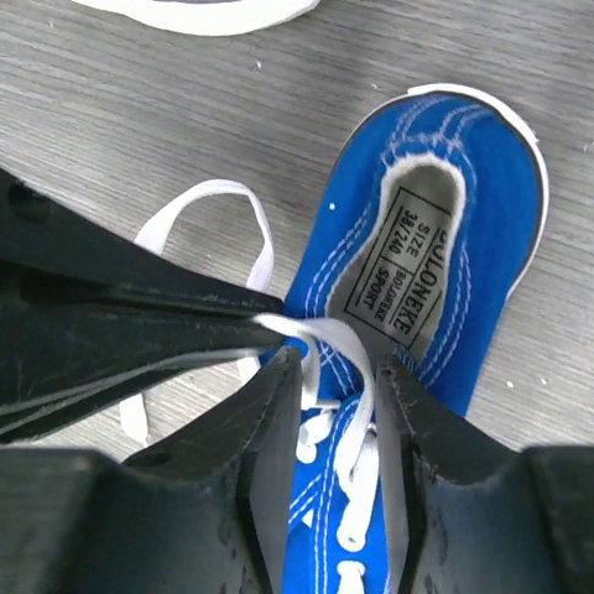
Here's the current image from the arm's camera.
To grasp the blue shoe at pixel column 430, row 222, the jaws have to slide right.
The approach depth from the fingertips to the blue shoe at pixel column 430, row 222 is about 0.023 m.
